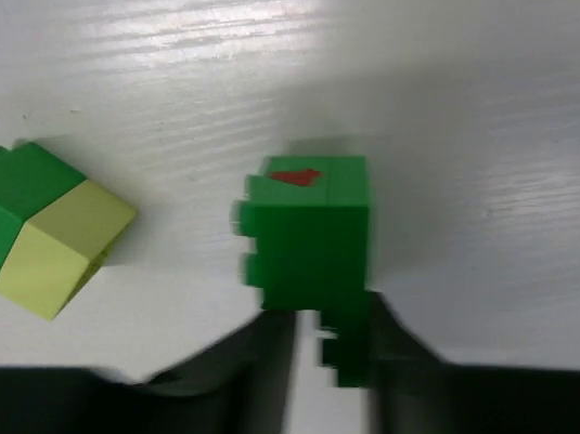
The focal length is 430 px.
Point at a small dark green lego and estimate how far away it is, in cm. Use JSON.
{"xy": [304, 213], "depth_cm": 10.3}
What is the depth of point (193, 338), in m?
0.18
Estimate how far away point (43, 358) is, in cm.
18.6
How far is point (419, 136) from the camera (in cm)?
12.8
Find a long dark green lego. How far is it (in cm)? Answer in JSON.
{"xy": [31, 178], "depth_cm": 12.4}
